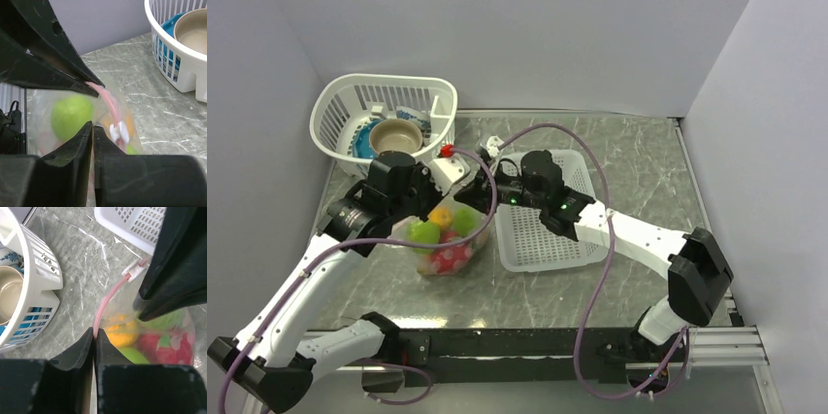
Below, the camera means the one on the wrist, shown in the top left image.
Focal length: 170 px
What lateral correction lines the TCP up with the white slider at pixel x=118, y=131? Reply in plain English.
That's 1.9 centimeters to the right.
